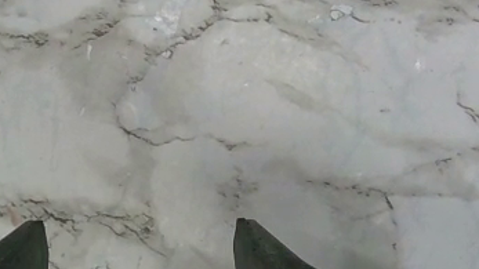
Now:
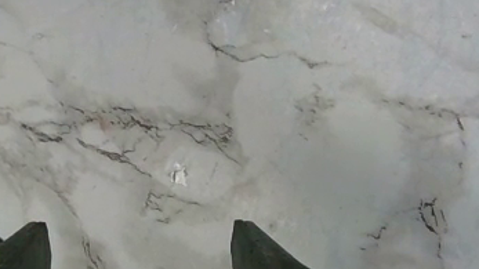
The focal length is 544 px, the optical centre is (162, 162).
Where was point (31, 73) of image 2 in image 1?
out of view
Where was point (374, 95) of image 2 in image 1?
[298, 176]
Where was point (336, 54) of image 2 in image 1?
[254, 134]
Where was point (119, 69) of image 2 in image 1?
[26, 158]
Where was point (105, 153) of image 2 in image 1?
hidden
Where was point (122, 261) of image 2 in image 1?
out of view
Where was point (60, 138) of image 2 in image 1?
out of view
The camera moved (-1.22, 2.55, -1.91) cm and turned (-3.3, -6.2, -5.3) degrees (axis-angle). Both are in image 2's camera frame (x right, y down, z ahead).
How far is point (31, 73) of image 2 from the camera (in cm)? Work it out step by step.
Match in image 1: out of view, so can't triangulate
Depth ≈ 29.8 cm
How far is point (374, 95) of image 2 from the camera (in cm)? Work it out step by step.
Match in image 1: (298, 176)
Lens distortion: small
Corrected for the turn = (298, 176) rotated by (3.3, 6.2, 5.3) degrees = (362, 160)
Parallax in y = 160 - 95 = 65 px
Pixels from centre = 160 - 162 = -2 px
Depth = (focal length * move down - pixels from centre * move ahead) / parallax = (544 * 2.55 - (-2) * (-1.91)) / 65 = (1387.2 - 3.82) / 65 = 1383.38 / 65 = 21.3 cm
